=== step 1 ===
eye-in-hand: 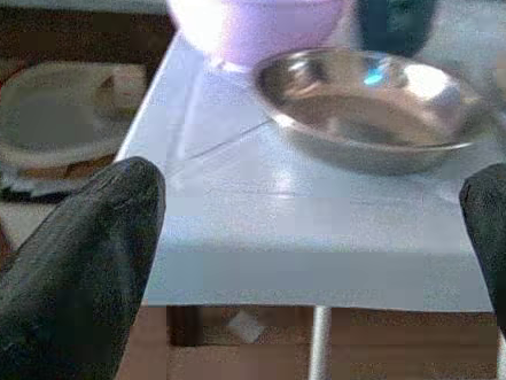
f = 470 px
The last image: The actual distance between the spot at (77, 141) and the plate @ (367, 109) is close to 828 millimetres.
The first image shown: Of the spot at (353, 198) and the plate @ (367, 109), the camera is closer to the spot at (353, 198).
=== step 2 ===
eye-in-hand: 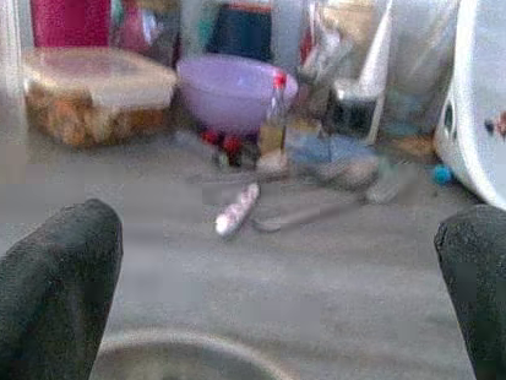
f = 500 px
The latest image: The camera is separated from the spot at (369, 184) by 468 millimetres.
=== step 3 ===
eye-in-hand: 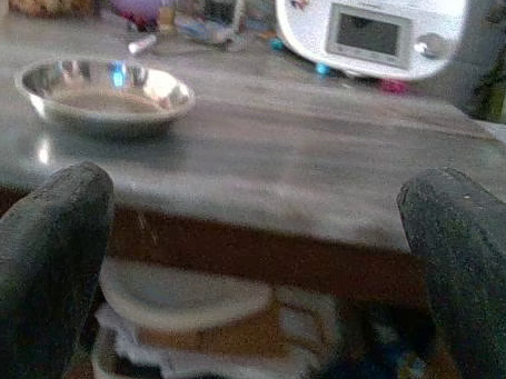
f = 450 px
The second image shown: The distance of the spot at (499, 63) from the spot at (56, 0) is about 444 millimetres.
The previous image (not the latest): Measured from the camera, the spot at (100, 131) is 446 millimetres away.
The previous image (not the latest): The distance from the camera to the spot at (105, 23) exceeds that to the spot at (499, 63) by 132 millimetres.
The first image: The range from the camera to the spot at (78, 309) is 65 millimetres.
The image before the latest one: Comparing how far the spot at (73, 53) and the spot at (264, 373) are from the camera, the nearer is the spot at (264, 373).
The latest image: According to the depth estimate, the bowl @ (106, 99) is 374 millimetres from the camera.
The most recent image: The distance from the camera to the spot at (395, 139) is 457 millimetres.
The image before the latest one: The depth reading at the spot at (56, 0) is 527 millimetres.
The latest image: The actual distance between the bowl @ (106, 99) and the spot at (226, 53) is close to 286 millimetres.
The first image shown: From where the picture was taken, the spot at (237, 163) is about 236 millimetres away.
